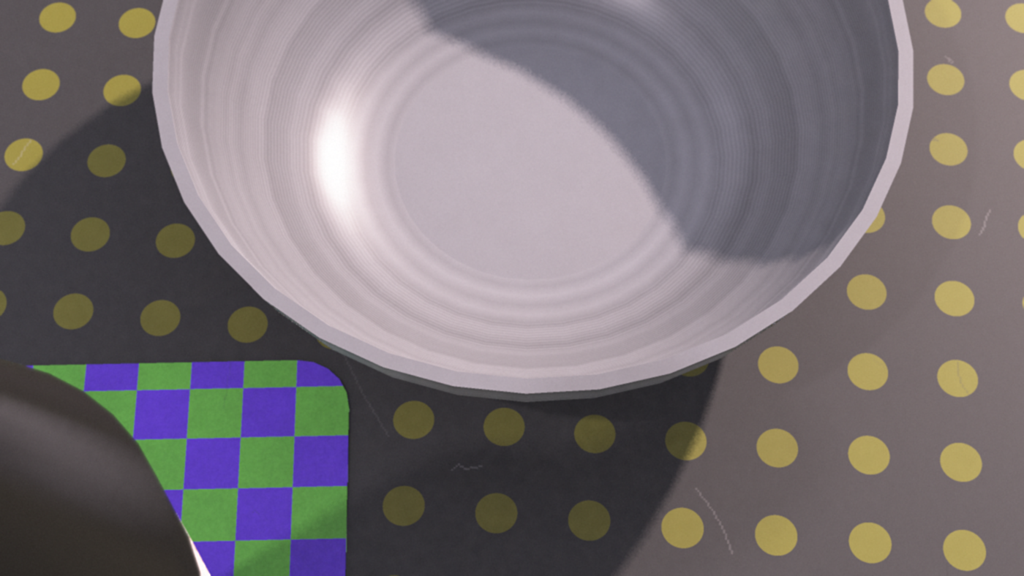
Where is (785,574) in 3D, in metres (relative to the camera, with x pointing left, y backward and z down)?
(-0.056, -0.345, 0.059)

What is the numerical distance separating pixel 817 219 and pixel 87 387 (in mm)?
159

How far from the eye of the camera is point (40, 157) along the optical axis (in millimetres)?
389

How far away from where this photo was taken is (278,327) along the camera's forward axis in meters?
0.37

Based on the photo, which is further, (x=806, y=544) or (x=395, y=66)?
(x=395, y=66)

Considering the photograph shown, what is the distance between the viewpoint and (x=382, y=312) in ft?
1.17

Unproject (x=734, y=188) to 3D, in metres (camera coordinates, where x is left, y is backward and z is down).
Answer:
(-0.050, -0.376, -0.022)

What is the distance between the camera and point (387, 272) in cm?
36.9

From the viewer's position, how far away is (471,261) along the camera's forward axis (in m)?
0.37

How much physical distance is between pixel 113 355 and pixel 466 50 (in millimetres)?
108

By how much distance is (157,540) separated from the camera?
20.0 cm

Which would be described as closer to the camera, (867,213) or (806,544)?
(867,213)

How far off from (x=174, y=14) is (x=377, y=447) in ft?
0.33

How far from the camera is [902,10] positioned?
13.72 inches

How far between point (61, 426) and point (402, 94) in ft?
0.70

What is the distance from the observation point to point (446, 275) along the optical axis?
0.37 metres

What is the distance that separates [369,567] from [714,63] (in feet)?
0.46

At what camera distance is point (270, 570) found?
345 mm

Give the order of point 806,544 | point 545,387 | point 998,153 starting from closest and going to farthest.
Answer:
1. point 545,387
2. point 806,544
3. point 998,153

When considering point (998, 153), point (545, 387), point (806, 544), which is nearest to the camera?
point (545, 387)

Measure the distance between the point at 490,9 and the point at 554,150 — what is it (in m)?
0.04

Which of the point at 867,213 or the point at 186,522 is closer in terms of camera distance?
the point at 867,213

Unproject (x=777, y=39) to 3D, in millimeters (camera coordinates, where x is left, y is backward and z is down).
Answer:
(-60, -381, -56)
